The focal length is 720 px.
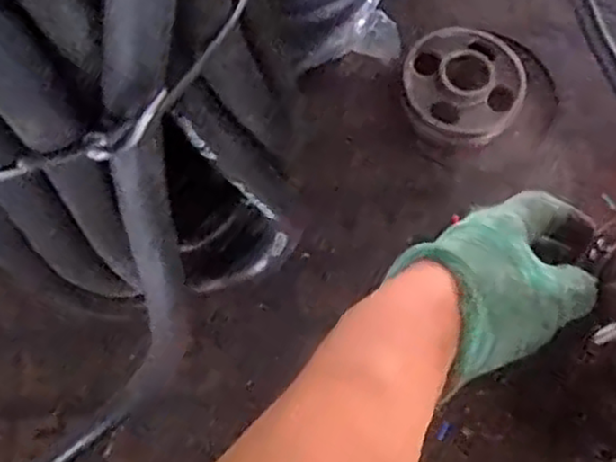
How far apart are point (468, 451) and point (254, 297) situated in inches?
6.65

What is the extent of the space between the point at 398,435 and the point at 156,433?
25.3 centimetres

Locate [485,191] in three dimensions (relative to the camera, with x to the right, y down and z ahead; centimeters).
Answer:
(12.8, -2.9, 52.2)

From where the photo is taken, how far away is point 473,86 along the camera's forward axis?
0.517 metres

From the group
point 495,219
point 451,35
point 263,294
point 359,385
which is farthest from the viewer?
point 451,35

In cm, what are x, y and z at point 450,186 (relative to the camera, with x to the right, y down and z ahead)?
(10.4, -3.2, 52.3)

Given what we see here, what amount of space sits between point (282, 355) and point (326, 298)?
0.049 meters

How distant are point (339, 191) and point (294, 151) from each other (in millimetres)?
43

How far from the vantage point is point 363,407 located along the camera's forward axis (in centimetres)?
23.5

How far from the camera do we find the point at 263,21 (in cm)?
51.7

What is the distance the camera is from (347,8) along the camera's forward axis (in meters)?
0.531

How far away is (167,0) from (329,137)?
147 mm

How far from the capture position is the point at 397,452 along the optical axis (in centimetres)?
23.0

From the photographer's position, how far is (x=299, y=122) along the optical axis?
526mm

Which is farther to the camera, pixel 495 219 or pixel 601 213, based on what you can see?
pixel 601 213

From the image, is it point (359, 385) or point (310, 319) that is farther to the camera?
point (310, 319)

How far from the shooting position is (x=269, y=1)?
516 mm

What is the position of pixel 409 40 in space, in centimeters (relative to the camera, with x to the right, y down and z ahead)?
(7.8, -14.6, 55.3)

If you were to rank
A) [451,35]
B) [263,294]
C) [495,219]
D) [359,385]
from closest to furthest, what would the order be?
[359,385] < [495,219] < [263,294] < [451,35]

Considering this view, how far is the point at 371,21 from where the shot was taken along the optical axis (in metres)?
0.538

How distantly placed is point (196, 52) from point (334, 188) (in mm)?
136

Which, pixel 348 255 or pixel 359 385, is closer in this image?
pixel 359 385

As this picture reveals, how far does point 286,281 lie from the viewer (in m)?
0.491
